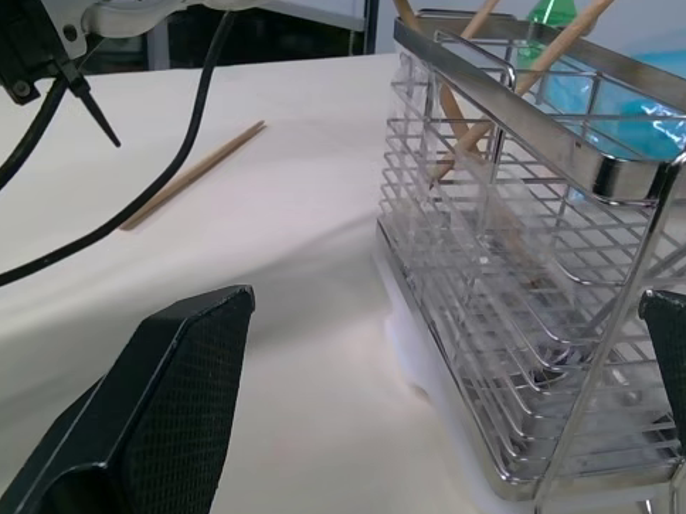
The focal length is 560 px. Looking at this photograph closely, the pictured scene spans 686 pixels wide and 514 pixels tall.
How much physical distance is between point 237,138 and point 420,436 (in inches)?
14.75

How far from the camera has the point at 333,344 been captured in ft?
0.934

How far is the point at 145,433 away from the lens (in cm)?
6.1

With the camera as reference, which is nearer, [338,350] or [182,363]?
[182,363]

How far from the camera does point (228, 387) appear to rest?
0.088m

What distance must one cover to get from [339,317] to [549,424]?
144 millimetres

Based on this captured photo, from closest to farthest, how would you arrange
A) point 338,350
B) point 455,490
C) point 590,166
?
point 590,166 < point 455,490 < point 338,350

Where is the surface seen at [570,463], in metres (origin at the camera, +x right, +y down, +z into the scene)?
(0.083, 0.075, 0.197)

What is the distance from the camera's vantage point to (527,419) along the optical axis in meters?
0.186

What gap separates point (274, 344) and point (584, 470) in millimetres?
152

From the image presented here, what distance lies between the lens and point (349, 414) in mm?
244

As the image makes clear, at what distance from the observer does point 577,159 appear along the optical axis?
0.454 ft

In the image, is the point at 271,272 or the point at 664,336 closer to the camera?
the point at 664,336

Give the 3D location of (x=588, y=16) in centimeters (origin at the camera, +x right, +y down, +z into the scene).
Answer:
(10.8, -10.6, 24.3)

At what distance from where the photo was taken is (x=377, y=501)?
205 mm

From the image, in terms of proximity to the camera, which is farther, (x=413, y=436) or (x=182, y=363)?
(x=413, y=436)

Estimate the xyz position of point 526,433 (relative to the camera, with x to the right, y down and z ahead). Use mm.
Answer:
(63, 61, 186)

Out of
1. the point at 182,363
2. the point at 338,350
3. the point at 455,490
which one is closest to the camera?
the point at 182,363

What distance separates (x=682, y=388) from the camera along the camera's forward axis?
0.086m

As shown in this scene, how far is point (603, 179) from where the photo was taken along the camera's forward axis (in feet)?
0.435

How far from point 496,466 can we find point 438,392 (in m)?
0.055

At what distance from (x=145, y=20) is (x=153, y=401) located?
18.6cm
